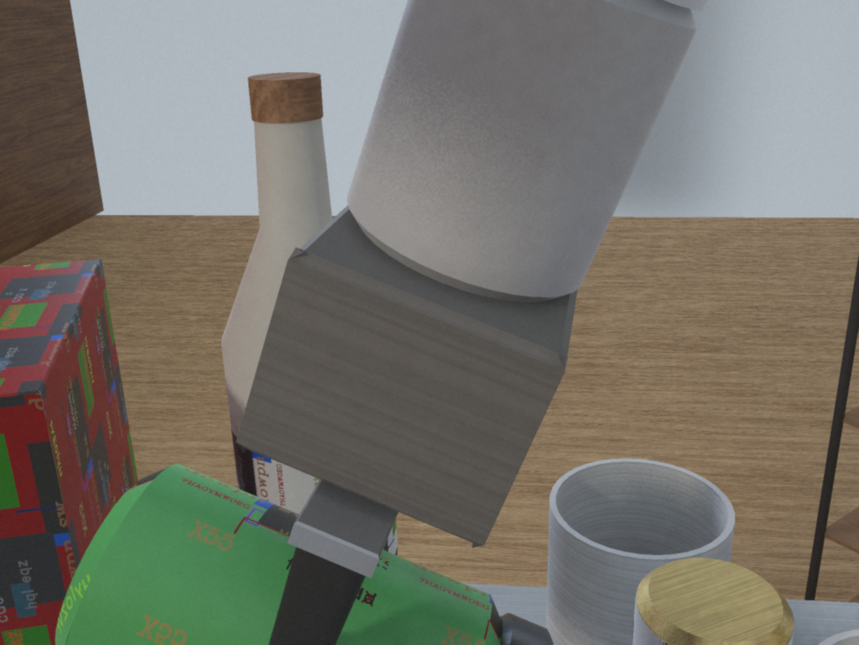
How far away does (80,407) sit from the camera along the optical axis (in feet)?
1.257

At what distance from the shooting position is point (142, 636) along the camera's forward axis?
0.218 metres

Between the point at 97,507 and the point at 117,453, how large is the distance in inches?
2.53

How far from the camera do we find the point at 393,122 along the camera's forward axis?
0.551 feet

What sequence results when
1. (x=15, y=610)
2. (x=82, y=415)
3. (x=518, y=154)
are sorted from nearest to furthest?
(x=518, y=154) < (x=15, y=610) < (x=82, y=415)

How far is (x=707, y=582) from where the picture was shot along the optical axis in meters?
0.318

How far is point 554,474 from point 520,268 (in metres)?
2.254

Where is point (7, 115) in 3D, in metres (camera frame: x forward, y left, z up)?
(4.299, 2.035, 0.998)

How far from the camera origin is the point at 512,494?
2.279 m

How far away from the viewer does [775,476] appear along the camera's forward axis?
2327 mm

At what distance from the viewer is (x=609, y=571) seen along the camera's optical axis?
394mm

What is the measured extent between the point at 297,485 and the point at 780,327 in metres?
3.185

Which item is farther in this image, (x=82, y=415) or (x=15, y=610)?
(x=82, y=415)

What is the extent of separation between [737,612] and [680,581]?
23 mm

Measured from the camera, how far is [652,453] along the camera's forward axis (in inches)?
96.51

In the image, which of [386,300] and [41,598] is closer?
[386,300]

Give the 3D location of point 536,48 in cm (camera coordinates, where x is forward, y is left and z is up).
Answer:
(15.0, -1.8, 4.6)

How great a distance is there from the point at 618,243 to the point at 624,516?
3.988m

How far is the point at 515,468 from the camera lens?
0.560 feet

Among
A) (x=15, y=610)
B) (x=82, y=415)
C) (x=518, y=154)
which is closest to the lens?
(x=518, y=154)

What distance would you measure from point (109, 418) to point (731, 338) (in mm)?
3024

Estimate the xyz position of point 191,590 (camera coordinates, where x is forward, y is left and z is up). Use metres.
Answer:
(0.220, 0.059, -0.066)
